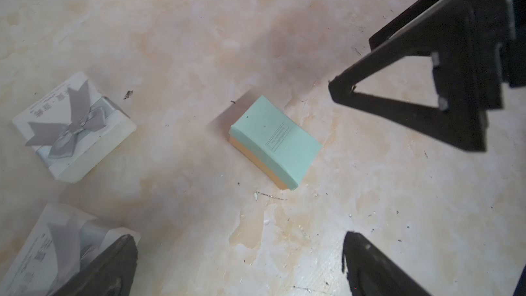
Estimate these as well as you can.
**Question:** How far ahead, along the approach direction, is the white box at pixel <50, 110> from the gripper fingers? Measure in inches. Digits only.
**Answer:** 4.8

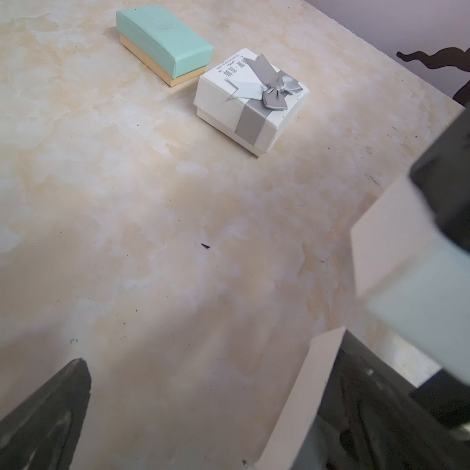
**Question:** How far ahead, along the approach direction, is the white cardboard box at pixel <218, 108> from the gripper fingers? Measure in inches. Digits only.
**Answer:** 6.8

